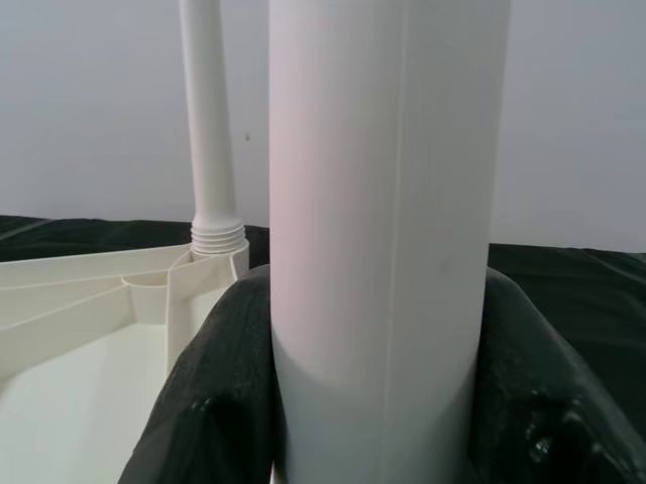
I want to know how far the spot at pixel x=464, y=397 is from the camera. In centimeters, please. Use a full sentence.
The distance between the lens and the spot at pixel x=464, y=397 is 6.3 cm.

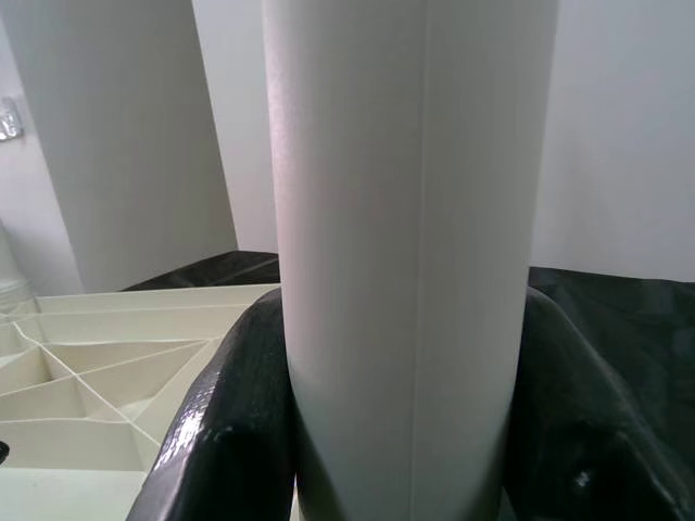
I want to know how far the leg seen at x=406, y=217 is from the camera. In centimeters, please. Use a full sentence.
The distance between the lens and the leg seen at x=406, y=217 is 5.4 cm.

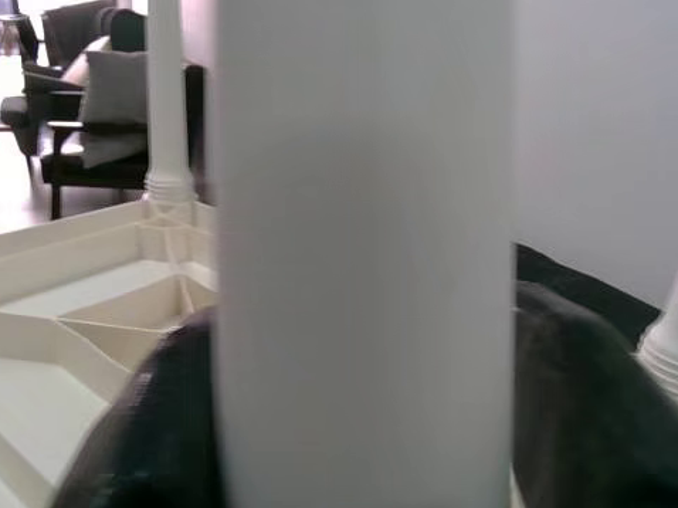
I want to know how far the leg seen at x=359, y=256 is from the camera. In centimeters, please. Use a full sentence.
The distance between the lens and the leg seen at x=359, y=256 is 5.6 cm.

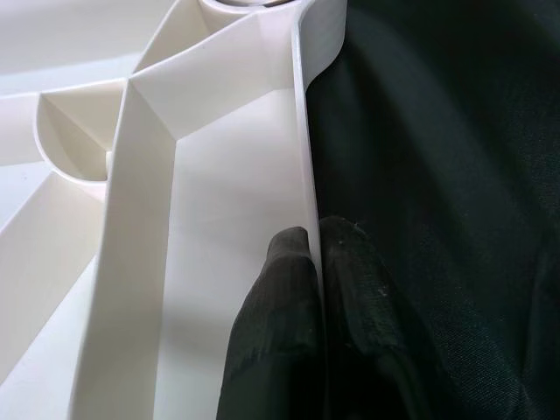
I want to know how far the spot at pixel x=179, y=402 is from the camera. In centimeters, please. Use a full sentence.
The distance between the lens and the spot at pixel x=179, y=402 is 11.0 cm.

